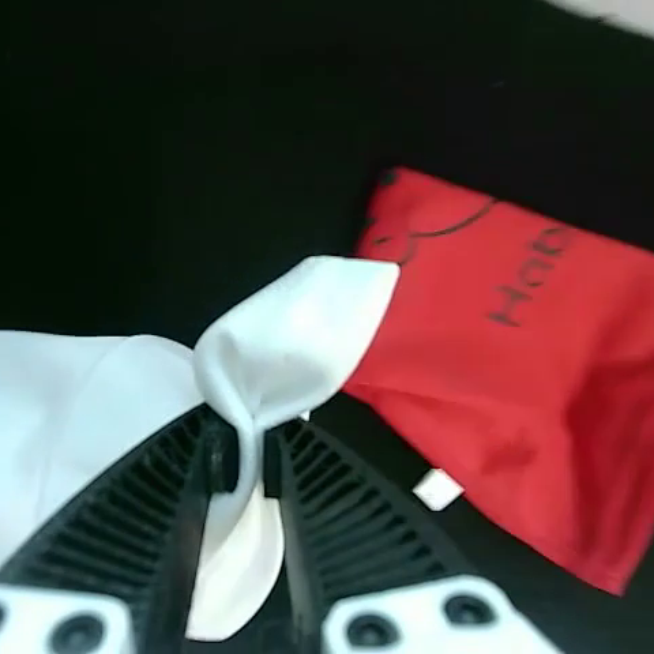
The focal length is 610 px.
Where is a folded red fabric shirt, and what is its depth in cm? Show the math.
Position in the image: (545, 394)
Endpoints: (466, 494), (572, 228)
Span in the image = √((572 − 466)² + (494 − 228)²) = 286 px
True span ≈ 14.1 cm
Depth = focal length × true span / span in the image = 610 × 14.1 / 286 = 30.1 cm
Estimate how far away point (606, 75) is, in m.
0.336
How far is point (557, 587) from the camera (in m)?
0.289
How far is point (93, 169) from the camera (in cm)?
29.4
